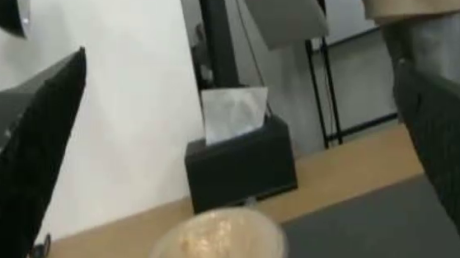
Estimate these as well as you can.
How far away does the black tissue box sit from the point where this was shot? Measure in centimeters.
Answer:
about 73.2 cm
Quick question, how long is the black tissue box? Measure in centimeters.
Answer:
about 19.2 cm
